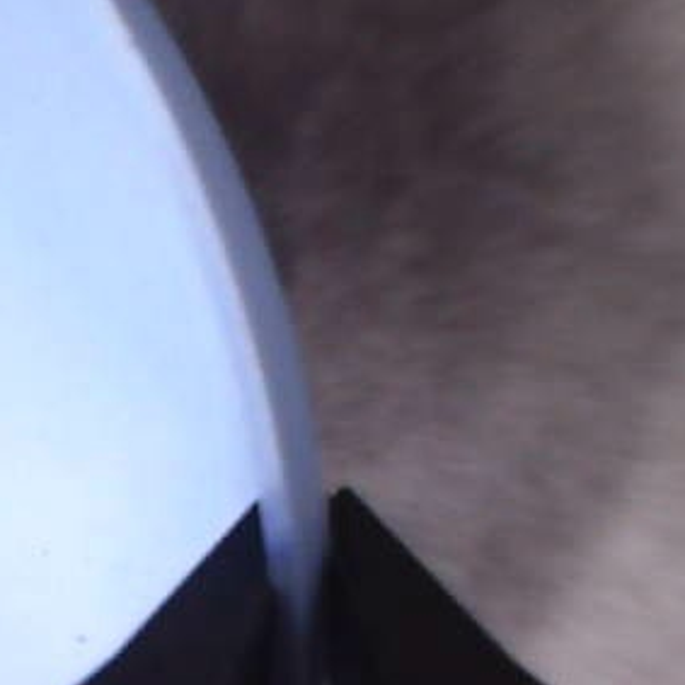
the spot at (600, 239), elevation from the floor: 0.0 cm.
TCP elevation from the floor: 5.1 cm.
